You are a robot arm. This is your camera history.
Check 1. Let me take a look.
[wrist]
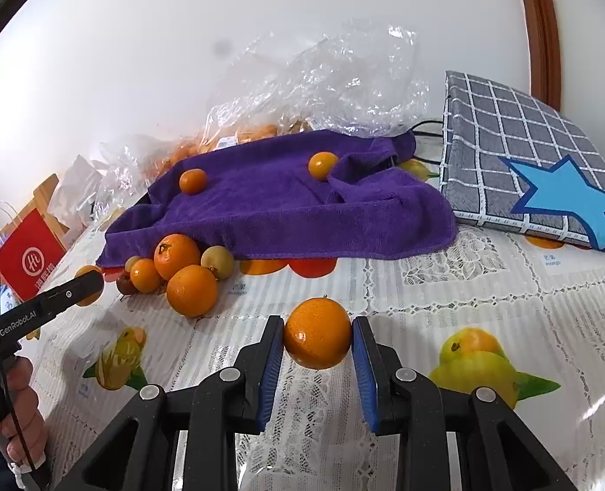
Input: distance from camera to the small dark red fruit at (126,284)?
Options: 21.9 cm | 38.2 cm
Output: 21.9 cm
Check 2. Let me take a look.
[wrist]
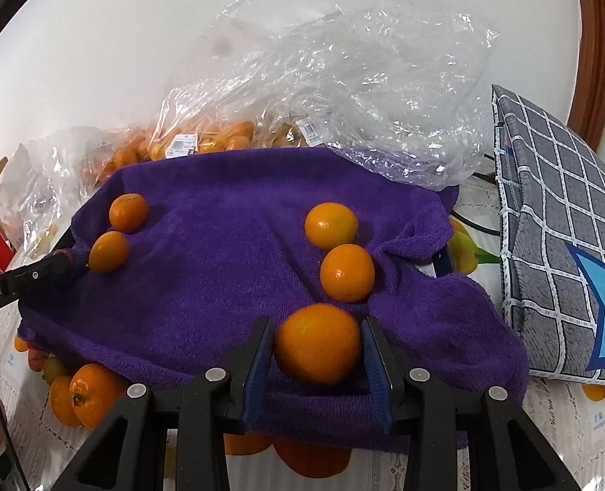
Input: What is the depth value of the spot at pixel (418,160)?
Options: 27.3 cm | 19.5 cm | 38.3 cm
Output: 19.5 cm
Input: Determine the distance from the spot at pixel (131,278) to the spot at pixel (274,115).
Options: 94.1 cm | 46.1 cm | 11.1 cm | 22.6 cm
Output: 22.6 cm
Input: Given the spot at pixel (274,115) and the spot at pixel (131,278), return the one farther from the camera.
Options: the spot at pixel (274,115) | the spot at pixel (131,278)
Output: the spot at pixel (274,115)
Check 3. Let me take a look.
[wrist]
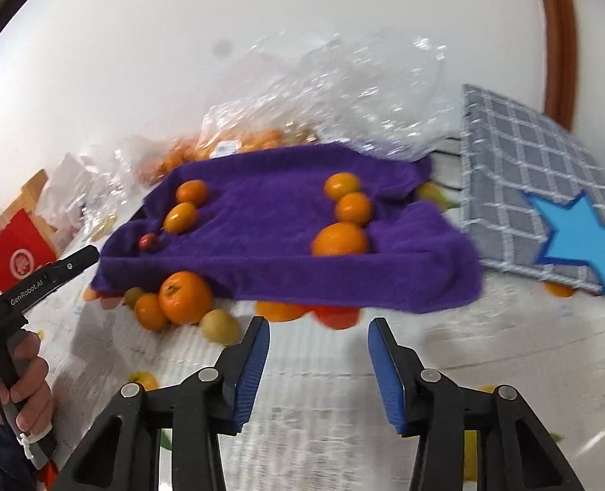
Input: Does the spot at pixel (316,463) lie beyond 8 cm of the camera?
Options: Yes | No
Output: Yes
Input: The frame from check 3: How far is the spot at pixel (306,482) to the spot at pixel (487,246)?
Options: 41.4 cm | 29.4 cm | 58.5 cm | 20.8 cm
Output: 20.8 cm
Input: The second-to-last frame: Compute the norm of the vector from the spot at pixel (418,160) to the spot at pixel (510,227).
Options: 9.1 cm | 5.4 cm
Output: 9.1 cm
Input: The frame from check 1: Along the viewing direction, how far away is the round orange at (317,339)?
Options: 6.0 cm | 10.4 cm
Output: 10.4 cm
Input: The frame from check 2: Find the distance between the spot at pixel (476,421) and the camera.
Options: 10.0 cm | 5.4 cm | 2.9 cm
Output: 5.4 cm
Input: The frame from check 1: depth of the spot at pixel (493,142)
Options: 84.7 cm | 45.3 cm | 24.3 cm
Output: 24.3 cm
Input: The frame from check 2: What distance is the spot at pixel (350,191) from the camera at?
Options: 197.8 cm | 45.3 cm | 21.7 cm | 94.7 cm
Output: 21.7 cm
